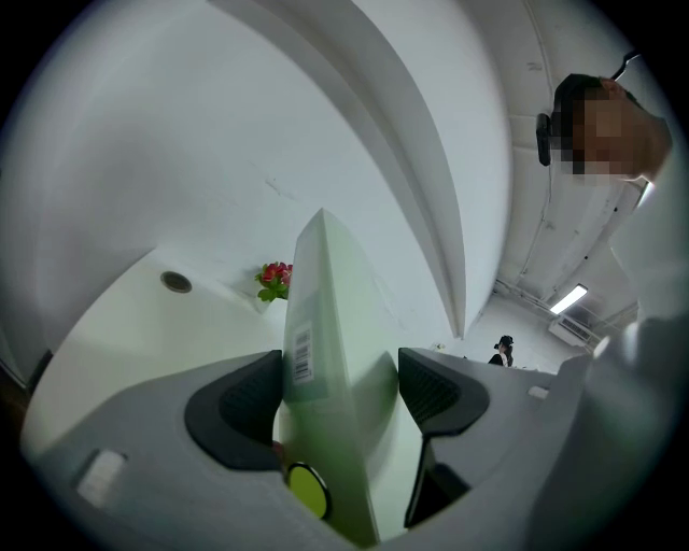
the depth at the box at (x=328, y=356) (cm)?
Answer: roughly 6.6 centimetres
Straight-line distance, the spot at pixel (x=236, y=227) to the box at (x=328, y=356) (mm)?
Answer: roughly 406 millimetres
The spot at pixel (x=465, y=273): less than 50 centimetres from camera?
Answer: no
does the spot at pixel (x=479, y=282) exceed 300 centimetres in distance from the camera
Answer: no
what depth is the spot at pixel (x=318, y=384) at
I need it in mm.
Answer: roughly 62 millimetres
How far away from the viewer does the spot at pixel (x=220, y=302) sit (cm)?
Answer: roughly 32.5 centimetres
